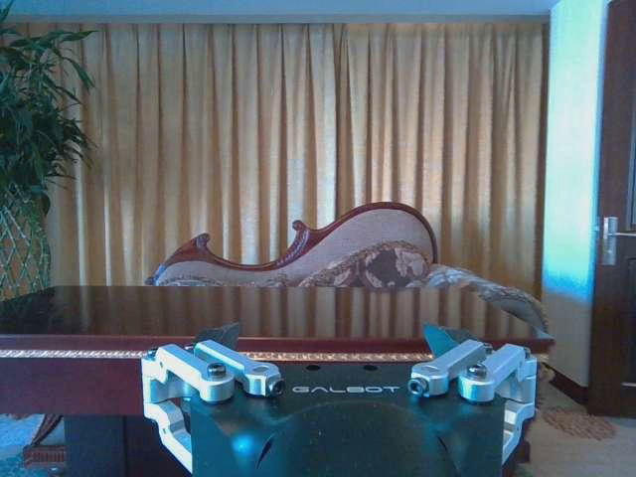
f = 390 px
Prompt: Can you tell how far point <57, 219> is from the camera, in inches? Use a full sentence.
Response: Point <57, 219> is at a depth of 110.7 in.

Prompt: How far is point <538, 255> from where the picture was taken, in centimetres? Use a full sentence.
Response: The distance between the lens and point <538, 255> is 280.6 cm.

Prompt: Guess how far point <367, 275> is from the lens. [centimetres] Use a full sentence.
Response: The distance between the lens and point <367, 275> is 200.7 cm.

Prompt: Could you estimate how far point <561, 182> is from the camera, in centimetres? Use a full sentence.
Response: Point <561, 182> sits 223.1 cm from the camera.

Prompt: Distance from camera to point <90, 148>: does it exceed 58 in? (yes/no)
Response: yes

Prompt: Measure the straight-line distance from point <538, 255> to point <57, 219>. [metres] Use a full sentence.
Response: The real-world distance between point <538, 255> and point <57, 219> is approximately 3.509 m.

